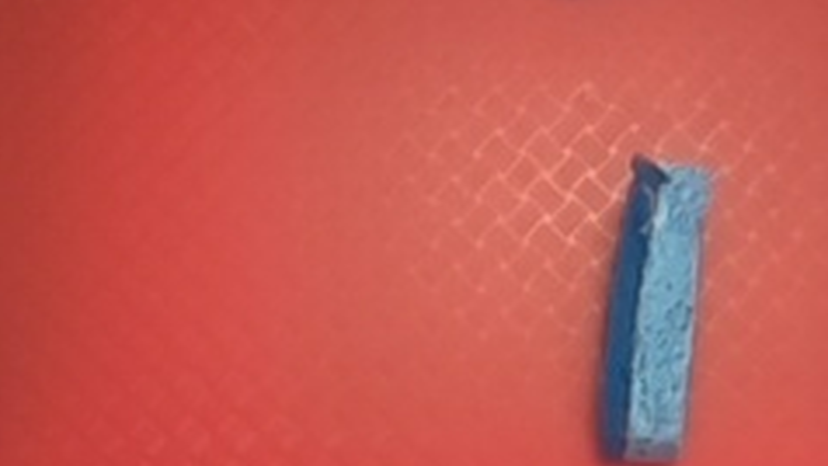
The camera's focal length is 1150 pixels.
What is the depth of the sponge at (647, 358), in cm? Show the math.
True size ≈ 7.0 cm
Edge pixels: (637, 464), (666, 163)
Size in pixels = sqrt((666 - 637)^2 + (464 - 163)^2) = 302 px
Depth = focal length * true size / size in pixels = 1150 * 7.0 / 302 = 26.7 cm
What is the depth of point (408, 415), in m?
0.278
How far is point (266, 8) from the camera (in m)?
0.284
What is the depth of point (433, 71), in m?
0.284
